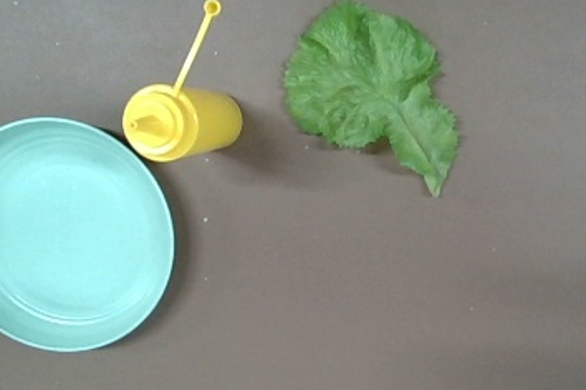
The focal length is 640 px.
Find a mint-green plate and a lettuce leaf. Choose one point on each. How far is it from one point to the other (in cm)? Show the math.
Mint-green plate: at (57, 223), depth ≈ 54.7 cm
Lettuce leaf: at (361, 66), depth ≈ 51.3 cm
Offset in the image plane ≈ 28.9 cm
Depth offset = 54.7 - 51.3 = 3.4 cm
Distance = sqrt(offset in the image plane^2 + depth offset^2) = sqrt(28.9^2 + 3.4^2) = 29.1 cm
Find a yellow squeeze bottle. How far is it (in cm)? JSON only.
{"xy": [171, 121], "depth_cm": 38.5}
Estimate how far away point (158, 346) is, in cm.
57.2
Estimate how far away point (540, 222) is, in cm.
54.0
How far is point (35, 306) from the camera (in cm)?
55.7
